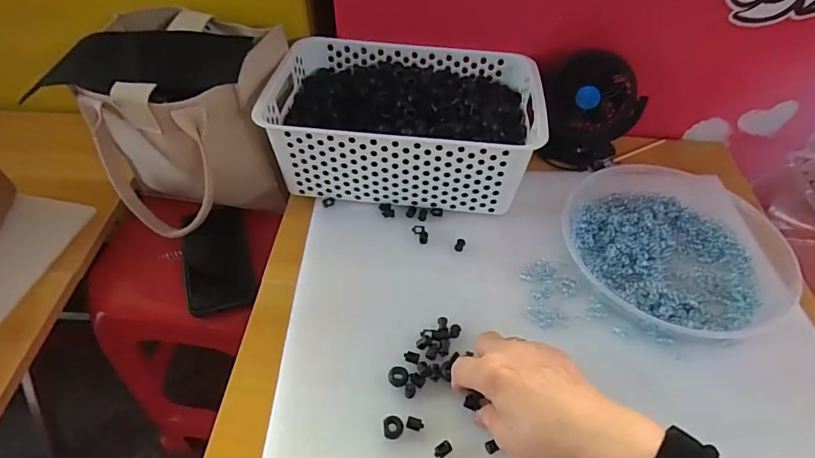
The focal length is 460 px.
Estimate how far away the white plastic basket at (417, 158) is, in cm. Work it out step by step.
Endpoints: (252, 110), (548, 138)
Real span ~ 36.7 cm
Span in the image = sqrt((548 - 252)**2 + (138 - 110)**2) = 297 px
Distance from the camera = focal length * real span / span in the image = 460 * 36.7 / 297 = 56.8 cm
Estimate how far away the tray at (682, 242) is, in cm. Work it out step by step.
Endpoints: (587, 175), (772, 323)
Real span ~ 25.6 cm
Span in the image = sqrt((772 - 587)**2 + (323 - 175)**2) = 237 px
Distance from the camera = focal length * real span / span in the image = 460 * 25.6 / 237 = 49.7 cm
